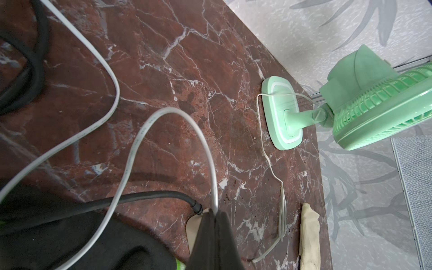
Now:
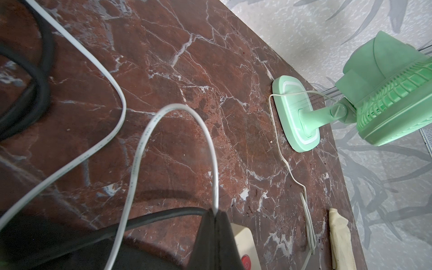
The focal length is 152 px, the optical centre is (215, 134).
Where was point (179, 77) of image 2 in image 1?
[169, 69]
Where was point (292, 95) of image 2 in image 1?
[279, 96]
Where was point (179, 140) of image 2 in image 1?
[165, 129]
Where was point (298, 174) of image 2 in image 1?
[277, 170]
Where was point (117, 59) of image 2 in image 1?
[109, 48]
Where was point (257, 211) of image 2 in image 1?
[234, 200]
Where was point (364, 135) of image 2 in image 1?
[338, 139]
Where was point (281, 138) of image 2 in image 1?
[264, 135]
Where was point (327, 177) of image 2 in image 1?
[305, 175]
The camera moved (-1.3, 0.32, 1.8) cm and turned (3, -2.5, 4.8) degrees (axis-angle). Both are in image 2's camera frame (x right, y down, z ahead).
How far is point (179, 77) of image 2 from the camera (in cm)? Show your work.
Match in image 1: (169, 69)
Lens distortion: small, but non-square pixels can throw off triangulation
Estimated depth ≈ 20.9 cm
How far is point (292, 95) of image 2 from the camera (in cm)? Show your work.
Match in image 1: (279, 96)
Lens distortion: small
Without the rotation = (279, 96) rotated by (-3, 2.5, -4.8) degrees = (283, 98)
Parallax in x = 283 − 292 = -9 px, too small to triangulate
Estimated depth ≈ 38.8 cm
